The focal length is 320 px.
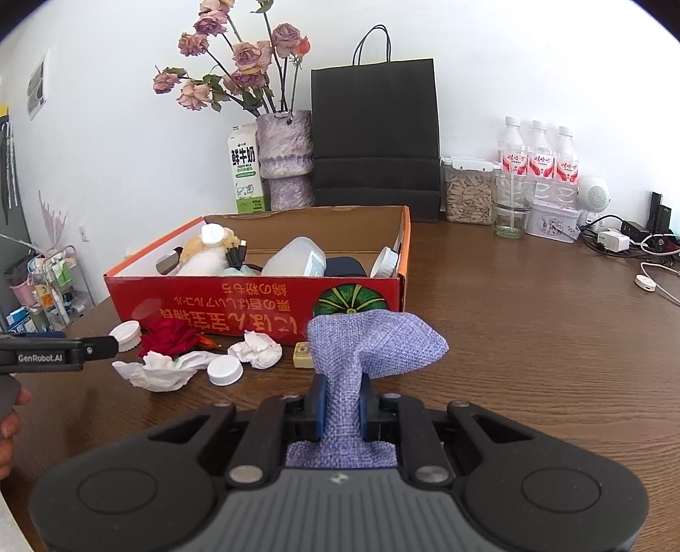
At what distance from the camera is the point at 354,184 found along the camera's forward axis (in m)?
0.600

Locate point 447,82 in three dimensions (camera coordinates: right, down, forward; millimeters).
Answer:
(225, -475, 516)

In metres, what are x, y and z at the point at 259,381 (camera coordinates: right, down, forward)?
(-0.065, 0.060, 0.244)

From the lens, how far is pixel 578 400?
0.186 meters

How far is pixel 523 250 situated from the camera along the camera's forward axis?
445 mm

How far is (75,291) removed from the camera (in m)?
1.442

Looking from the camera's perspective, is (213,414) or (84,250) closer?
(213,414)

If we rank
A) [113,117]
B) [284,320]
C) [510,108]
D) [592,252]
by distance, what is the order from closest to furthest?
[284,320], [592,252], [510,108], [113,117]

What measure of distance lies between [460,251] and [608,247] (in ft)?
1.094

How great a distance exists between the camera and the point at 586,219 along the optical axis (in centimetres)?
51.2

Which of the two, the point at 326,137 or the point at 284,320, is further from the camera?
the point at 326,137

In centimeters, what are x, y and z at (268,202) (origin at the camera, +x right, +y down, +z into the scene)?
(-17.7, -25.5, 73.3)

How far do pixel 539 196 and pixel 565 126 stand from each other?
0.619 feet

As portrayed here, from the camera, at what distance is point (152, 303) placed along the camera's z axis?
0.286 meters

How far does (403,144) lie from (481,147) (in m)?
0.192

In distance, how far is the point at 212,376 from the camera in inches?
9.33

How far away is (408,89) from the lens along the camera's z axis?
47.1cm

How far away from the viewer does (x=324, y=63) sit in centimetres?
56.0

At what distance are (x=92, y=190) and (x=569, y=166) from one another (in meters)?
1.696

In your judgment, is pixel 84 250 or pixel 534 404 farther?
pixel 84 250

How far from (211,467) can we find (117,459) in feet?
0.077

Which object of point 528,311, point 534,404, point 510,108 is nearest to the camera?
point 534,404

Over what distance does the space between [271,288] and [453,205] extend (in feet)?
1.503
